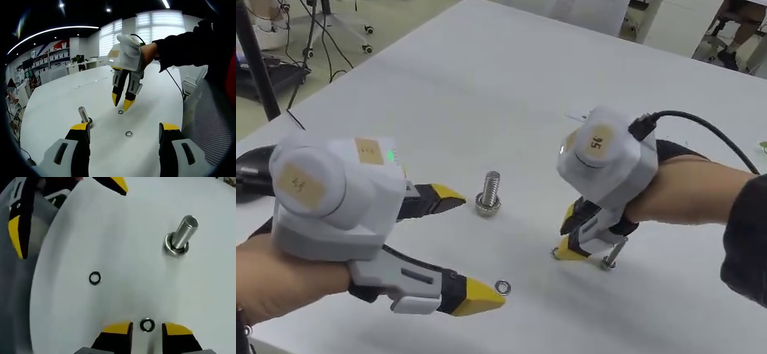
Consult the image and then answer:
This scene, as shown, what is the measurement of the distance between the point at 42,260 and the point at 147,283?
190mm

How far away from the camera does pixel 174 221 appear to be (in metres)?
0.175

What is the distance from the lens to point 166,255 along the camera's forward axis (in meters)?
0.156

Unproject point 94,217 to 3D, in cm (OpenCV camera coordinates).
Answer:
(-4.5, -8.7, 19.9)

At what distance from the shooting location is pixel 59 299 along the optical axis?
0.521 ft

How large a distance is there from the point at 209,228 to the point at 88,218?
229 mm

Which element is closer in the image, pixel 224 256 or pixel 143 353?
pixel 143 353

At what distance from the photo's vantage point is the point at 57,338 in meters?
0.140

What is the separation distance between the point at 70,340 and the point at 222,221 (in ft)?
1.198

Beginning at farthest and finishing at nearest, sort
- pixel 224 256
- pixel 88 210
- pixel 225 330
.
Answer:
1. pixel 88 210
2. pixel 224 256
3. pixel 225 330

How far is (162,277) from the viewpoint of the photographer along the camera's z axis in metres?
0.147

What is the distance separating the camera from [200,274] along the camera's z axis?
13.9cm

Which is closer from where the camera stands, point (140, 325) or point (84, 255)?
point (140, 325)

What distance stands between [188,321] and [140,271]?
0.097 m

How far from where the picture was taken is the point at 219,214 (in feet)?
0.564

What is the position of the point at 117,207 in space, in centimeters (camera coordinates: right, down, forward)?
(-0.5, -10.8, 20.0)

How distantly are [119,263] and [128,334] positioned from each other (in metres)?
0.101

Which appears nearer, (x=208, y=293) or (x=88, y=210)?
(x=208, y=293)

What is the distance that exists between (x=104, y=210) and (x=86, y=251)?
0.282 feet

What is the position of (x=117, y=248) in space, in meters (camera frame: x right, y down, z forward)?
(-0.001, -0.025, 0.170)

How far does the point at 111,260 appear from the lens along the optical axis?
6.51 inches

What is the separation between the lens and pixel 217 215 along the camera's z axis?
171 millimetres

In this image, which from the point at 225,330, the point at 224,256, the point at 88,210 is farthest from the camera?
the point at 88,210
